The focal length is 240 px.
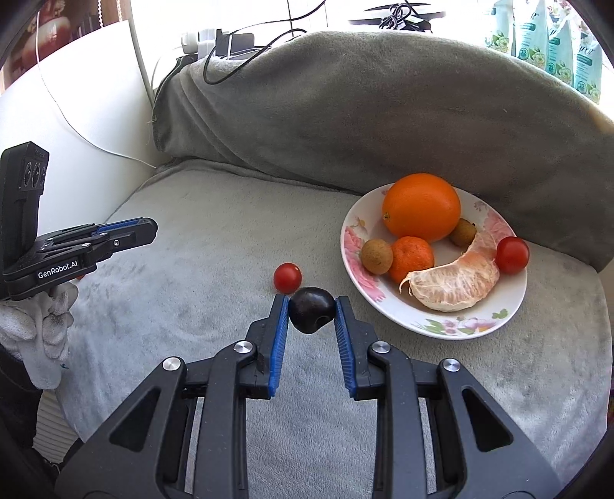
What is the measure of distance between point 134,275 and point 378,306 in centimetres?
27.9

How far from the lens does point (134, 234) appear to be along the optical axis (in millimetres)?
154

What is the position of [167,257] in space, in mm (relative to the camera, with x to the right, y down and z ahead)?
(-172, 18, 252)

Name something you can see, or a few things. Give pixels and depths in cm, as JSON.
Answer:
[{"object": "grey blanket", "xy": [191, 250], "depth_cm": 25.5}, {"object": "plate", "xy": [441, 326], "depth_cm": 13.4}]

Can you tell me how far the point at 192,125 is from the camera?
0.341m

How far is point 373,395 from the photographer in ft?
0.213

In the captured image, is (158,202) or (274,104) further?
(158,202)

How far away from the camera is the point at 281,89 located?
0.702 feet

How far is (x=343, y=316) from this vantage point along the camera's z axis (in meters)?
0.104

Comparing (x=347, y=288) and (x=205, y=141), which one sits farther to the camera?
(x=205, y=141)

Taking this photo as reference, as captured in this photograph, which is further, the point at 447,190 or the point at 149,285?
the point at 149,285

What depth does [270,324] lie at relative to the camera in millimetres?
94

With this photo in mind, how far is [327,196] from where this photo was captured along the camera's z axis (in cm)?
28.8

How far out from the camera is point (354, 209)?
0.720ft

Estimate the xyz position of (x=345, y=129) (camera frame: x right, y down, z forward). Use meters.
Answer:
(0.038, -0.115, 0.221)

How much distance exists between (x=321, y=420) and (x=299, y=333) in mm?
71

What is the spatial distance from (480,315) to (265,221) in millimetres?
237

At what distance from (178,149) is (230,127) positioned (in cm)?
16.8
